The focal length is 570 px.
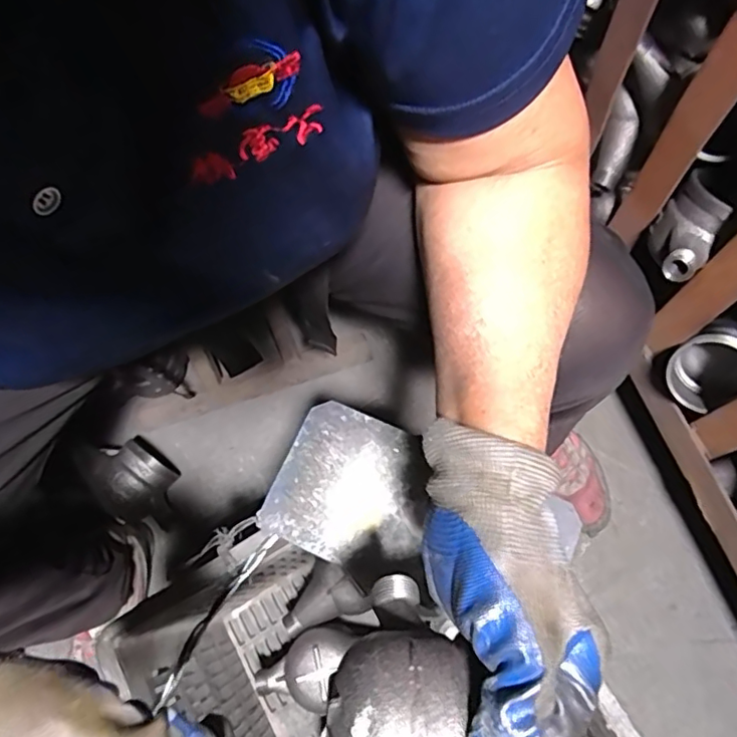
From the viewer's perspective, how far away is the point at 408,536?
45.3 centimetres

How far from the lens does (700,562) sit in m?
0.67

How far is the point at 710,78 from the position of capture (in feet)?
1.37

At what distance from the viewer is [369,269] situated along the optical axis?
15.67 inches

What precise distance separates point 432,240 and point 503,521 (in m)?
0.15

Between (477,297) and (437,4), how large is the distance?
12.9cm

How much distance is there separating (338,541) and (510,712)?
0.834 ft

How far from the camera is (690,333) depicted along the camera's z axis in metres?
0.53

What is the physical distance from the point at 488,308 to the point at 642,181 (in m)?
0.35

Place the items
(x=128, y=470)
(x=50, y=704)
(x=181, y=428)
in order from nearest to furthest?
(x=50, y=704)
(x=128, y=470)
(x=181, y=428)

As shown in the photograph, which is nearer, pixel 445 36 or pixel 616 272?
pixel 445 36

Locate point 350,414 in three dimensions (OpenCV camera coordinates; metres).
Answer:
(-0.015, 0.039, 0.490)

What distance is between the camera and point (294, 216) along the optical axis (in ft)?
0.85

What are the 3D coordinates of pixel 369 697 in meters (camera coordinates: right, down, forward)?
(0.000, 0.133, 0.232)

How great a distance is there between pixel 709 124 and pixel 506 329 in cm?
30.3

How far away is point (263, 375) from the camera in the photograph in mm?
764

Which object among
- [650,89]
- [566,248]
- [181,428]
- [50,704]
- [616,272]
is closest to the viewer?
[50,704]

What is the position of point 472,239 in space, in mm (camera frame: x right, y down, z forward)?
(53, -65, 291)

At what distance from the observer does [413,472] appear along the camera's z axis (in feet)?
1.55

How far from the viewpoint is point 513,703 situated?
21.1 centimetres

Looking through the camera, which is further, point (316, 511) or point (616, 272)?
point (316, 511)

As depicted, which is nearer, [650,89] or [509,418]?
[509,418]

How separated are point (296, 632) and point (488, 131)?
0.54 m
